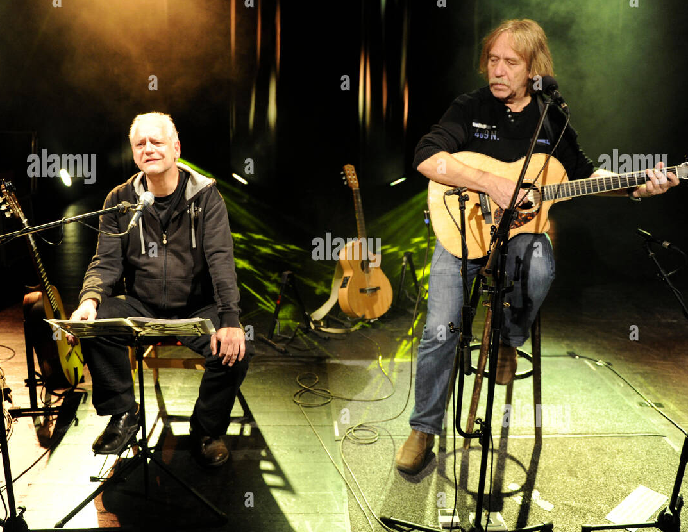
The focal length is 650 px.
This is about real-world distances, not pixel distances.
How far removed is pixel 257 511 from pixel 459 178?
172 centimetres

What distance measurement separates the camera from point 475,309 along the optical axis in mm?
2729

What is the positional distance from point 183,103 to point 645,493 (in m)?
5.25

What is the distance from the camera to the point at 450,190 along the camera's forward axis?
9.83 ft

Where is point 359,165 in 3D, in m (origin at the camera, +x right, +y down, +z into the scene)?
(0.14, -0.89, 5.77)

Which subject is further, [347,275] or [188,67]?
[188,67]

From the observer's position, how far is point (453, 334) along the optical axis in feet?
10.0

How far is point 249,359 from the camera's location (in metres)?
3.22

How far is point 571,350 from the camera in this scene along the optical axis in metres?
4.69

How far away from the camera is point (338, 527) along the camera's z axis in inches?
104

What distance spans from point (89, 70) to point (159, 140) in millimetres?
4004

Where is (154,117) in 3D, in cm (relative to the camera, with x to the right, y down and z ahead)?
(-95, -74, 326)

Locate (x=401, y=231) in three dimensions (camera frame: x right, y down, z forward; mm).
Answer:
(540, -326, 6050)

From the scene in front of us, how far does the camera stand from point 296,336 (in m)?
5.01

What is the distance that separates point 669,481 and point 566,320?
2.54 m

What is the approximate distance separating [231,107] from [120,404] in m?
3.43

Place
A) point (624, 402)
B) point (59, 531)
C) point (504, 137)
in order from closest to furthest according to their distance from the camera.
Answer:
point (59, 531)
point (504, 137)
point (624, 402)

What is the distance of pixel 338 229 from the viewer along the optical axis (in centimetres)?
606

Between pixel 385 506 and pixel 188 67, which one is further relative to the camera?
pixel 188 67

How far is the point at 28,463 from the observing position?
3098 mm

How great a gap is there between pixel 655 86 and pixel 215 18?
4.38 meters

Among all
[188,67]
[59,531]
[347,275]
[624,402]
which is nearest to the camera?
[59,531]

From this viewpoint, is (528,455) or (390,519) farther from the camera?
(528,455)
